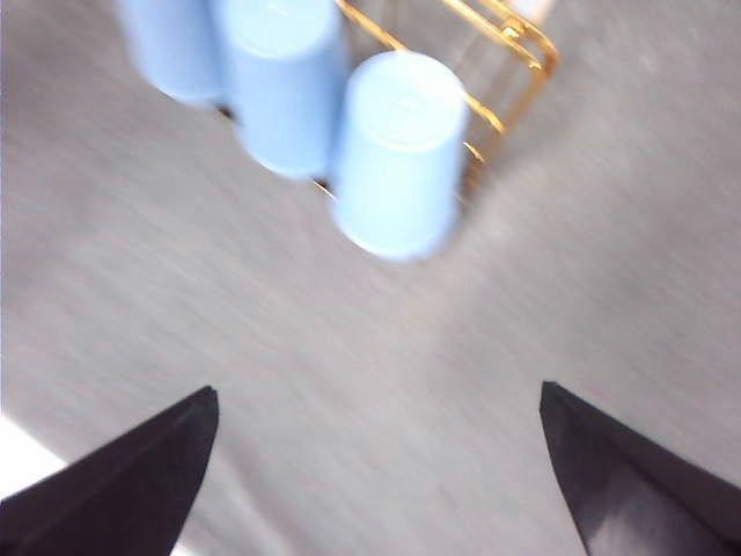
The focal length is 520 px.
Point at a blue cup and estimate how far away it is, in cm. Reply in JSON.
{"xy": [397, 170], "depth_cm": 26.3}
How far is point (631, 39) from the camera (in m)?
0.435
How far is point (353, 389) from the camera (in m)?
0.372
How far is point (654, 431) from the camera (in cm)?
38.2
